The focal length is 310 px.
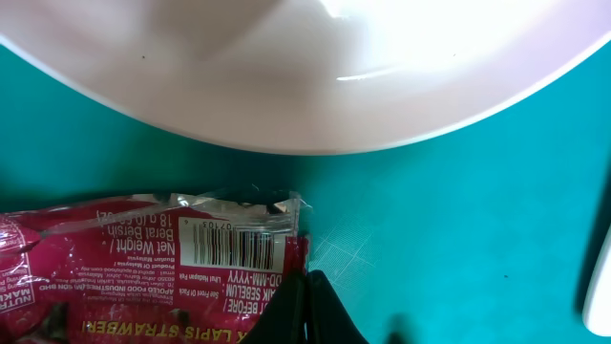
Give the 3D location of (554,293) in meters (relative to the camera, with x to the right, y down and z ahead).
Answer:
(0.097, 0.047, 0.121)

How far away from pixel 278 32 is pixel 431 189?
67 mm

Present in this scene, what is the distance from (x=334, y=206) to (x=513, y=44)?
6.4 cm

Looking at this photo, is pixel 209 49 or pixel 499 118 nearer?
pixel 209 49

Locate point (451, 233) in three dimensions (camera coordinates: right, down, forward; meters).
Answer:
(0.050, 0.021, 0.107)

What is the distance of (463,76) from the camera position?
0.073 meters

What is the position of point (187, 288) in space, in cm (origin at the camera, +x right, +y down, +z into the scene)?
(-3.7, 3.6, 9.7)

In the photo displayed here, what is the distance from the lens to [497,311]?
121mm

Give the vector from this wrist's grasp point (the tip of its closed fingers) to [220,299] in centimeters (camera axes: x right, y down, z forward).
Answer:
(-2.6, 0.6, 0.2)

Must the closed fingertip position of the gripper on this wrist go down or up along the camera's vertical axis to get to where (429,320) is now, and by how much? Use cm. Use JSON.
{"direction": "down", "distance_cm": 2.4}

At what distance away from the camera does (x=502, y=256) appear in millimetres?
112

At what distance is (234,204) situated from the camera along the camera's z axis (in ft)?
0.310

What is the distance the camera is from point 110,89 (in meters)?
0.064

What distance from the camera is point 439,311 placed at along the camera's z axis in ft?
0.390

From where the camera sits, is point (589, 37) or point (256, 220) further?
point (256, 220)

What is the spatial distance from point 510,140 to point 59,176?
0.138 metres

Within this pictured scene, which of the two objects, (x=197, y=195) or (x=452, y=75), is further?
(x=197, y=195)

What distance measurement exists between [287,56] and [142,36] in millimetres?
33

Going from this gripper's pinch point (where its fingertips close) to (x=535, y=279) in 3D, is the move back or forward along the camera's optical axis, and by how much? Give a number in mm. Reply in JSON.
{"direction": "forward", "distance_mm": 22}

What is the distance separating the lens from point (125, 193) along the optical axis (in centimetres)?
9.4

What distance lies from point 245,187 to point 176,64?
1.57 inches

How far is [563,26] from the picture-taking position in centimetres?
7.1

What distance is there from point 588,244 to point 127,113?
154 mm

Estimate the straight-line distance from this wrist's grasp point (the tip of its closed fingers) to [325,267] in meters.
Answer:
0.015

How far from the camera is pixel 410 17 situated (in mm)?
74
